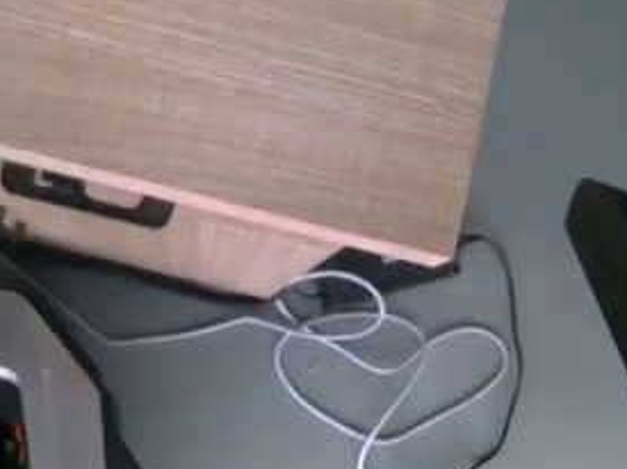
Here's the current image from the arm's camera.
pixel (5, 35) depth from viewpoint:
35.6 cm.
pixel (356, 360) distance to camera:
113.7 cm.
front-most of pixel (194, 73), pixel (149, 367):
Pixel (194, 73).
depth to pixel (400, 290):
116.2 cm.
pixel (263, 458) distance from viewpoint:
109.6 cm.
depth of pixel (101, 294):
108.3 cm.
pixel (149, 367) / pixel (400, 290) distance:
39.8 cm.
